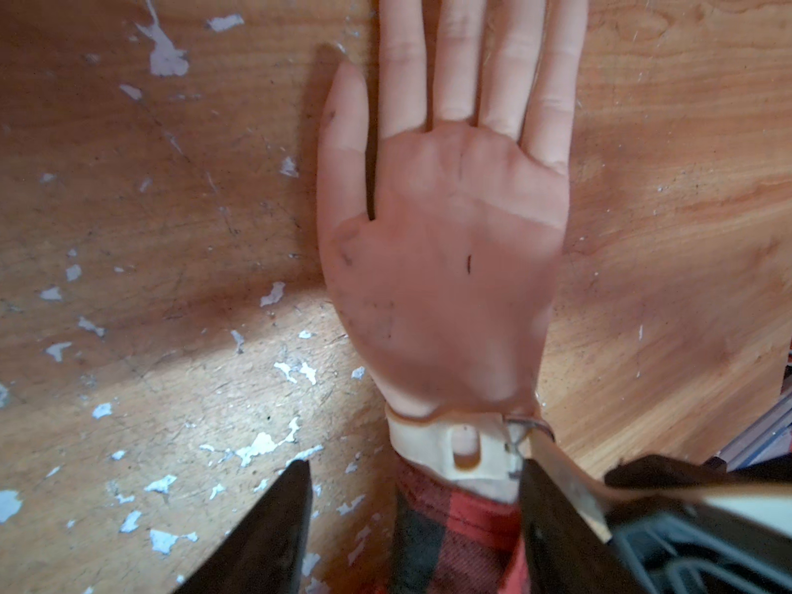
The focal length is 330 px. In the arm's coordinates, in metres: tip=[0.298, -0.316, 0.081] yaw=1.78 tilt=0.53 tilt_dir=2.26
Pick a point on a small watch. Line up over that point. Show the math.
Small watch: pixel (466, 447)
Going straight down, the gripper lands at: (348, 377)
Offset right in the image ≈ 0.029 m
Offset up in the image ≈ -0.011 m
Image right, in the arm's axes = (cos(yaw), sin(yaw)) = (cos(1.78), sin(1.78)) = (-0.208, 0.978)
Image up, in the arm's axes = (-sin(yaw), cos(yaw)) = (-0.978, -0.208)
Move = offset right · image right + offset up · image up = 0.029 · (-0.208, 0.978) + (-0.011) · (-0.978, -0.208) = (0.005, 0.031) m
Target = tip + move = (0.298, -0.316) + (0.005, 0.031) = (0.303, -0.285) m
Length of the move = √(0.005² + 0.031²) = 0.031 m
Lined up before the move (within 0.02 m)? 0.031 ≥ 0.02, so no
